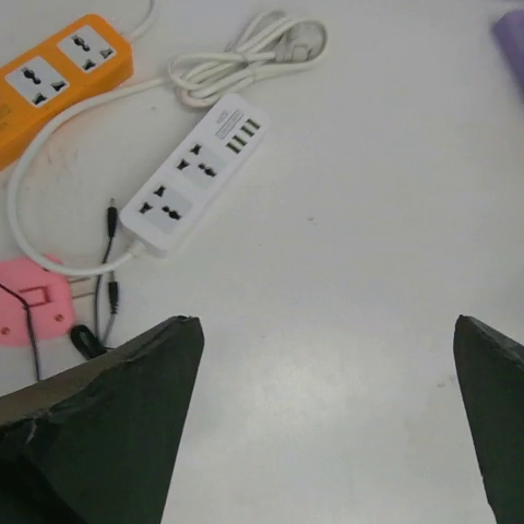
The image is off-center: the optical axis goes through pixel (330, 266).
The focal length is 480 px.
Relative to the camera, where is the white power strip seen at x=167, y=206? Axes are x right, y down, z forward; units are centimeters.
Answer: (-13.4, -5.0, 39.1)
